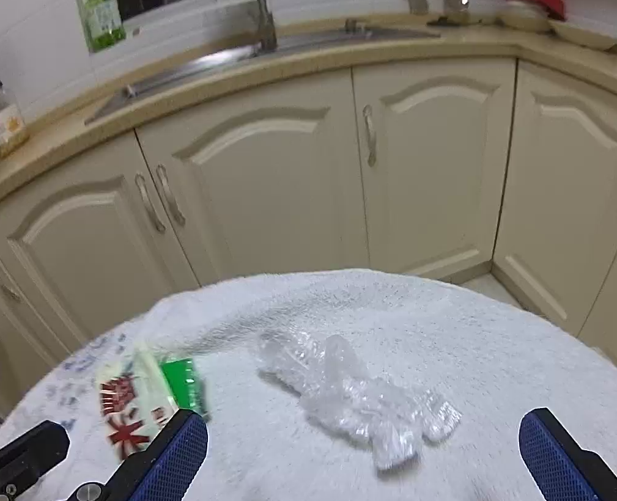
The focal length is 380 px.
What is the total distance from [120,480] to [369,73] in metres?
0.75

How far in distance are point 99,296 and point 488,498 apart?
87.4 cm

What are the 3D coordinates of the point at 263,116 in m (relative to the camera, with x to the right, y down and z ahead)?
(-0.090, -0.256, 0.685)

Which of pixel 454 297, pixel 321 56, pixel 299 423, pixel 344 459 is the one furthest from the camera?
pixel 321 56

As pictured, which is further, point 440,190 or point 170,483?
point 440,190

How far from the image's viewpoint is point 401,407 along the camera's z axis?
16.5 centimetres

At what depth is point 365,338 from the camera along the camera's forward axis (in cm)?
22.0

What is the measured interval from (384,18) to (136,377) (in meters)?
1.28

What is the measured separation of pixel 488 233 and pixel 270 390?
999mm

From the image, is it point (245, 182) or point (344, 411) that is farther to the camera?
point (245, 182)

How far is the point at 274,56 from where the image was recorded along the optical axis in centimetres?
68.6

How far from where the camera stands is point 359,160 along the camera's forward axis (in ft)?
2.60

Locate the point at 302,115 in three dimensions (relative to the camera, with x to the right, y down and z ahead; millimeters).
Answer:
(-17, -263, 705)

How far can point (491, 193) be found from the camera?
3.068 ft

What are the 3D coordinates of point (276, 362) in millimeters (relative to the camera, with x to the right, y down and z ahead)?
(-18, 60, 198)

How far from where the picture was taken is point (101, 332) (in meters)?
0.84

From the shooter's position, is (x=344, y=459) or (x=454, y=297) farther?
(x=454, y=297)

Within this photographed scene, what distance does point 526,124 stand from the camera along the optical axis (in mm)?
774

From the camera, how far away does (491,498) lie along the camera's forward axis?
0.13m

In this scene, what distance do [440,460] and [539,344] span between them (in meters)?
0.10

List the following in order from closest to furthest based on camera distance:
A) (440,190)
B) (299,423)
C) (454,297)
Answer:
(299,423), (454,297), (440,190)

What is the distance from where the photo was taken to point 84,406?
223mm

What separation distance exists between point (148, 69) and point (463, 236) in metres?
1.09
